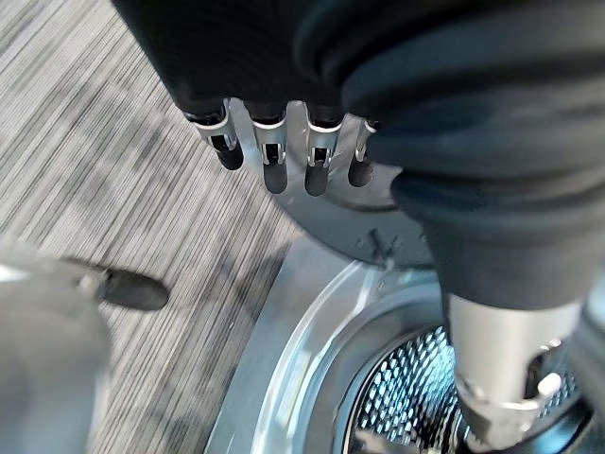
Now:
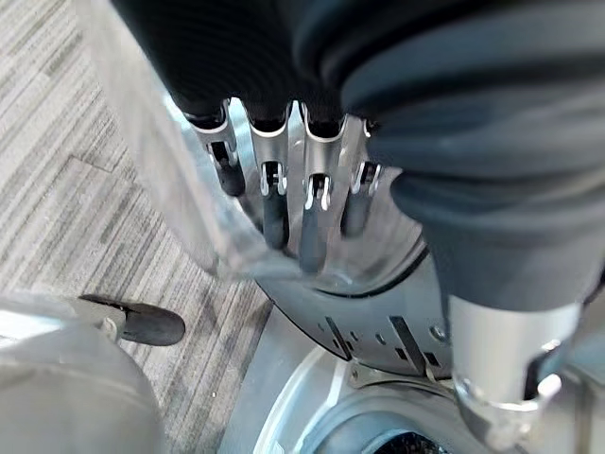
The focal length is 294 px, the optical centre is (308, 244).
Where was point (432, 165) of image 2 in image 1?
on the gripper
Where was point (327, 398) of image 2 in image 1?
[349, 317]
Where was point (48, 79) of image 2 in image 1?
out of view
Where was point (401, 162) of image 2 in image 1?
on the gripper
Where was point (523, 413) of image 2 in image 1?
on the gripper
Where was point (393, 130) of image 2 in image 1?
on the gripper
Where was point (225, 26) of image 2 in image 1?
on the gripper
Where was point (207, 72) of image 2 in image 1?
on the gripper
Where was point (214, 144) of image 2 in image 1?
on the gripper
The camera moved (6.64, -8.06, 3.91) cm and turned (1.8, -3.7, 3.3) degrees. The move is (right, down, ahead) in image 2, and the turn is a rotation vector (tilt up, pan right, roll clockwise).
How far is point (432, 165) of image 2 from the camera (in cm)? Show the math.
In image 1: it moves with the camera, so can't triangulate
Estimated depth: about 6.2 cm
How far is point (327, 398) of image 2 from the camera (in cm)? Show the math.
In image 1: (349, 317)
Lens distortion: small
With the camera's turn undone = (349, 317) rotated by (-1.8, 3.7, -3.3) degrees = (373, 325)
Disparity in y = 325 - 398 = -73 px
Pixels from centre = 325 - 244 = 81 px
Depth = (focal length * move down - pixels from centre * move ahead) / disparity = (294 * (-8.06) - 81 * 3.91) / (-73) = (-2369.64 - 316.71) / (-73) = -2686.35 / (-73) = 36.8 cm
